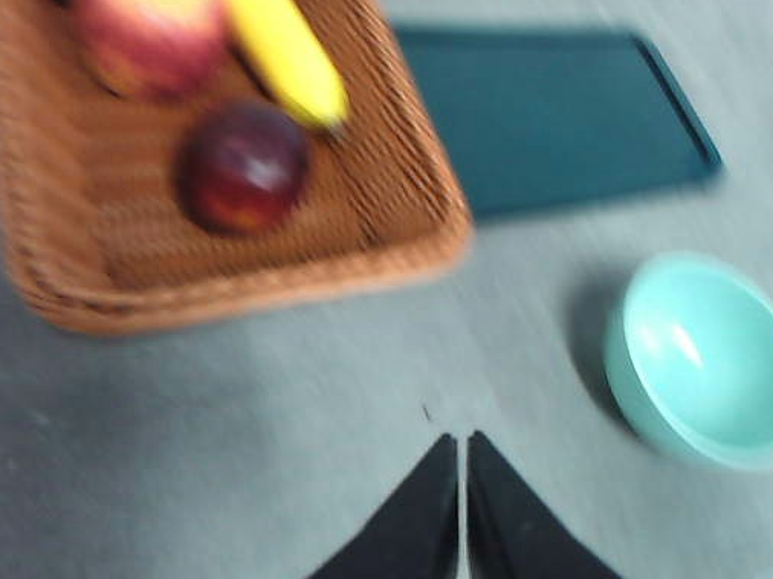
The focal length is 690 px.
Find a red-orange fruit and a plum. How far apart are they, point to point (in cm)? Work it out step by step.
Red-orange fruit: pixel (148, 14), depth ≈ 31.9 cm
Plum: pixel (242, 168), depth ≈ 30.9 cm
Gap in the image plane ≈ 8.5 cm
Depth gap = 31.9 − 30.9 = 1.0 cm
Straight-line distance = √(gap in the image plane² + depth gap²) = √(8.5² + 1.0²) = 8.6 cm
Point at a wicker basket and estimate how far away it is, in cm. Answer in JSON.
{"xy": [423, 179], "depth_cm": 35.8}
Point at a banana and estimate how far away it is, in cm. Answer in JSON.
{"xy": [265, 19], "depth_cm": 37.4}
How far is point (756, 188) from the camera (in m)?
0.556
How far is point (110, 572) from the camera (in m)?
0.277
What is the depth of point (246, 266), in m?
0.349
